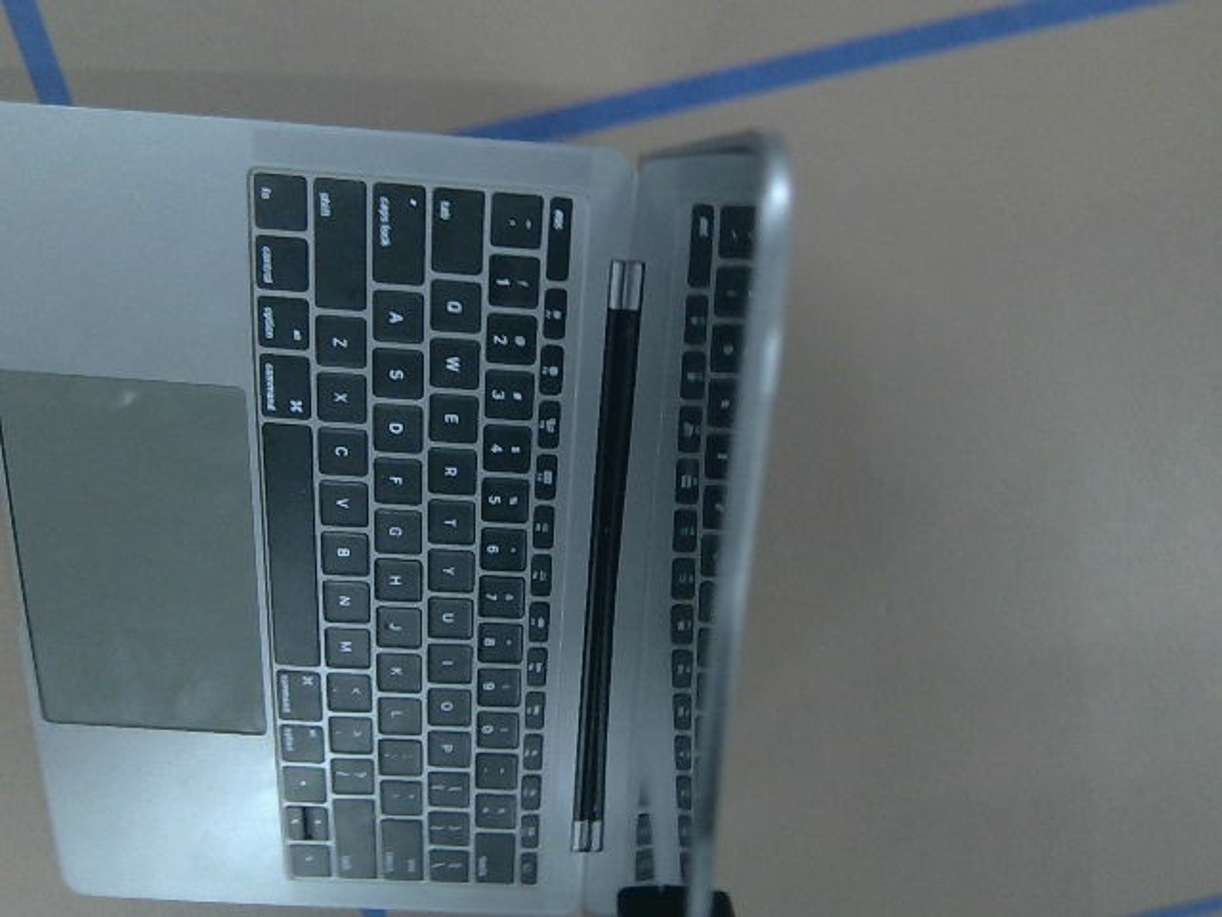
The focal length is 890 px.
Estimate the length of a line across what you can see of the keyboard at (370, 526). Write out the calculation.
True size ≈ 9.2 cm
Edge pixels: (267, 524), (553, 530)
Size in pixels = √((553 - 267)² + (530 - 524)²) = 286 px
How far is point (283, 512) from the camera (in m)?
0.284
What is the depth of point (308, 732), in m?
0.313
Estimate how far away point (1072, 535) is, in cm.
35.5
